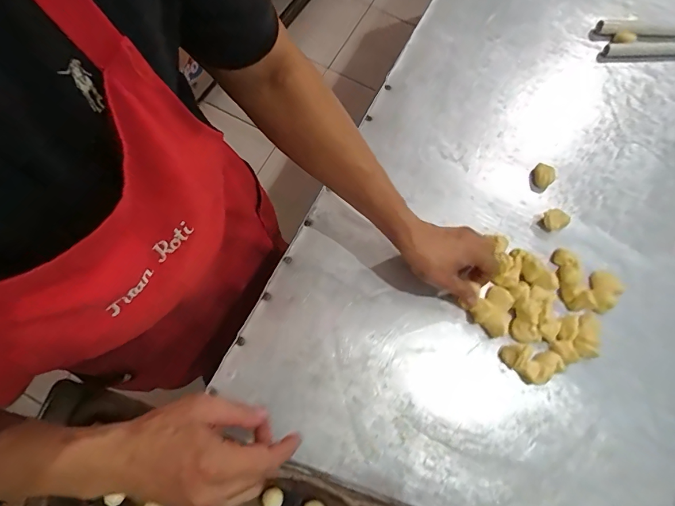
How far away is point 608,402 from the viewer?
54.2cm

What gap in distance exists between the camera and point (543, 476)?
0.51 metres

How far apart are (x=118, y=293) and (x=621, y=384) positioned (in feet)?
2.05

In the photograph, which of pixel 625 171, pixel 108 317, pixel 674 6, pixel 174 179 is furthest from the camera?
pixel 674 6

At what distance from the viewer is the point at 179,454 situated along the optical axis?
325 millimetres

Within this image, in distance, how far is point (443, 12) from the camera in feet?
2.40

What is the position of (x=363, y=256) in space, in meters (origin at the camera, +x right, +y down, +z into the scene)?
(0.037, 0.005, 0.589)

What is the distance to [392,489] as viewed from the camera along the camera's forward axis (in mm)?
494

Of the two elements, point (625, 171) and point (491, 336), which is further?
point (625, 171)

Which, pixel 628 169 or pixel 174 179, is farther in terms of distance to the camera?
pixel 628 169

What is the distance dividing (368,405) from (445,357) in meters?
0.12

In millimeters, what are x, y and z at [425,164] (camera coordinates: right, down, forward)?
(138, -140, 634)

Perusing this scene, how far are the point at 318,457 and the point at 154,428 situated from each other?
24.0 cm

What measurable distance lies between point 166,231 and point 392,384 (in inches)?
13.93

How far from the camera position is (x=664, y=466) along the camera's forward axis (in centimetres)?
51.8

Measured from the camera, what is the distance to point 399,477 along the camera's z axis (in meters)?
0.50

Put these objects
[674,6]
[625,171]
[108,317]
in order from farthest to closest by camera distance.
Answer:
[674,6]
[625,171]
[108,317]

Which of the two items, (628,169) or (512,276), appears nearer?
(512,276)

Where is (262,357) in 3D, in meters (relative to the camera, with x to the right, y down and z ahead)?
(-0.101, 0.141, 0.541)

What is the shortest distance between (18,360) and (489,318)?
19.83 inches

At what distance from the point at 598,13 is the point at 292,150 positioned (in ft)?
2.29

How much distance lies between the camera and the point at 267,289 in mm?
565

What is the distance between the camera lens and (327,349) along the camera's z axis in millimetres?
541
